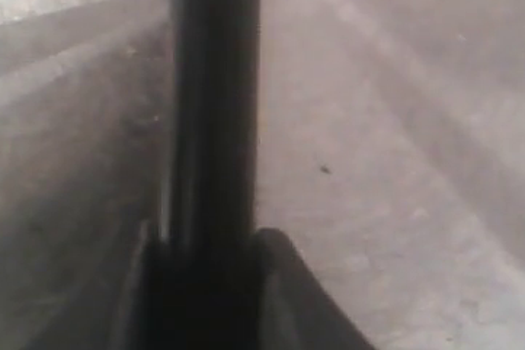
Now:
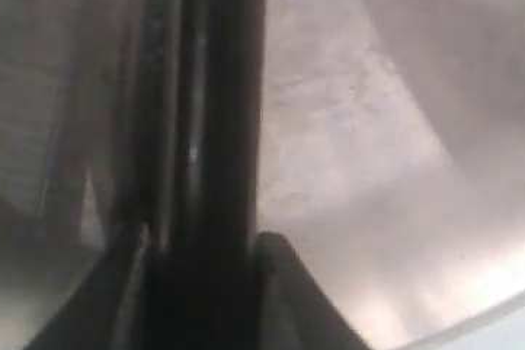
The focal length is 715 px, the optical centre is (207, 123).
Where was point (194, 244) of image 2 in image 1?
moved
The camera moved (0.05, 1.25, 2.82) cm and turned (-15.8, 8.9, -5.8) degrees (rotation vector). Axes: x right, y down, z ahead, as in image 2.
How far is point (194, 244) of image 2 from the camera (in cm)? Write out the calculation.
Match in image 1: it moved, so can't triangulate
Depth ≈ 11.1 cm
